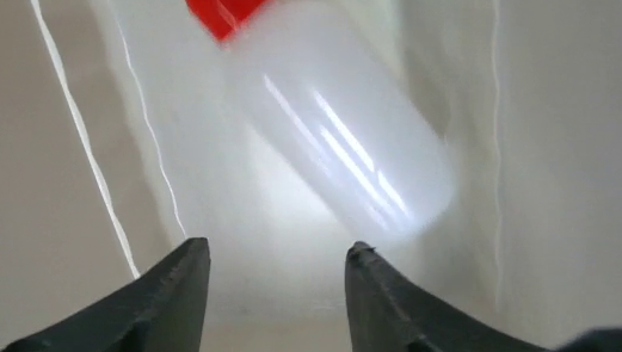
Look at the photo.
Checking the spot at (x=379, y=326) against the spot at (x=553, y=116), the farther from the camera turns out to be the spot at (x=553, y=116).
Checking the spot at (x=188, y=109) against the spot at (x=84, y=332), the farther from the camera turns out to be the spot at (x=188, y=109).
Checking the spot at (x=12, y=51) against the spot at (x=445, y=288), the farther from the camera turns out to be the spot at (x=445, y=288).
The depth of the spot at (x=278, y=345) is 30 cm.
